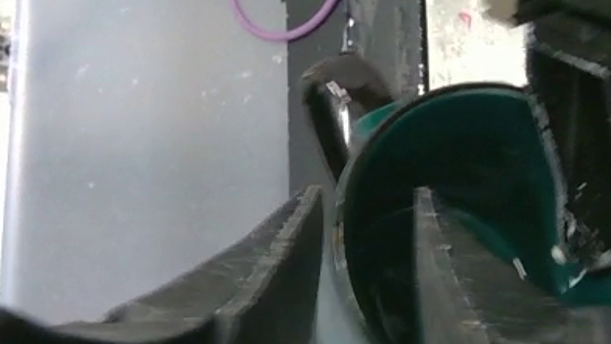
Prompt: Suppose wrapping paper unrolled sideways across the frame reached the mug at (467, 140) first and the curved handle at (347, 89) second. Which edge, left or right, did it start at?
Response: Right.

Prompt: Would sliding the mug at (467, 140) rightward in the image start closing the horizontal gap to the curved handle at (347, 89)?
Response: No.

